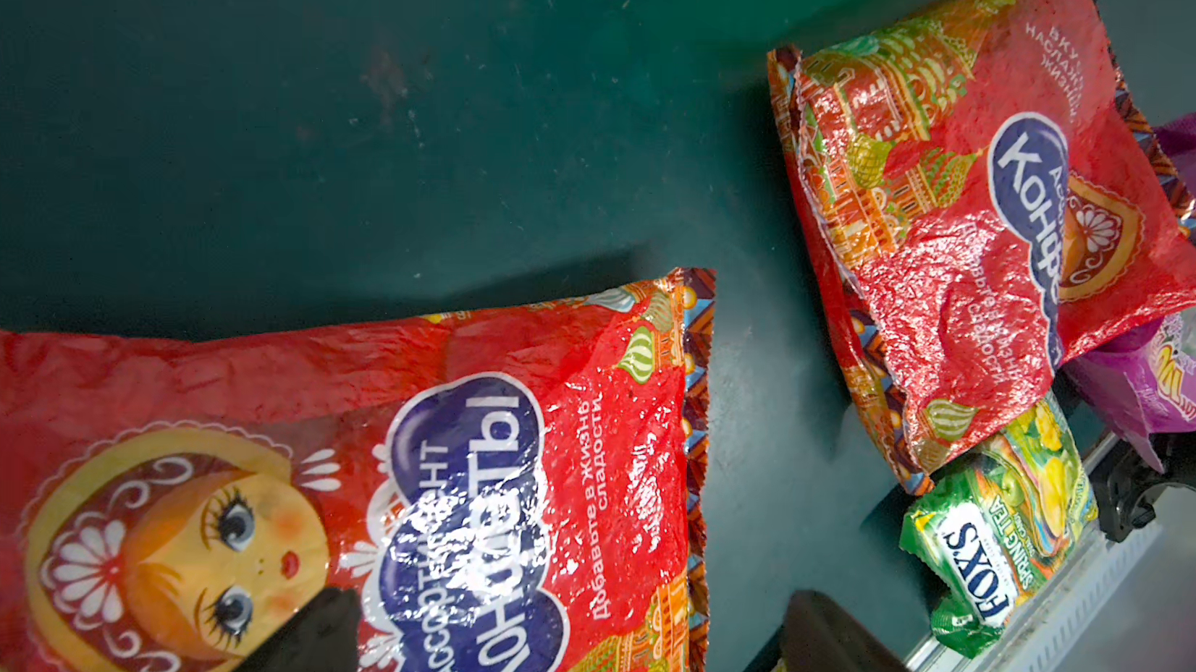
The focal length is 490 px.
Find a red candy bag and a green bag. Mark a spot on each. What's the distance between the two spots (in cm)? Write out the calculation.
Red candy bag: at (997, 239), depth ~ 22.1 cm
Green bag: at (1007, 511), depth ~ 30.4 cm
Difference across the image ~ 16.2 cm
Depth difference = 30.4 - 22.1 = 8.3 cm
Total distance = sqrt(difference across the image**2 + depth difference**2) = sqrt(16.2**2 + 8.3**2) = 18.2 cm
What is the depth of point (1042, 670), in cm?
39.1
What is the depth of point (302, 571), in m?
0.132
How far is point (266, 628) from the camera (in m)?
0.130
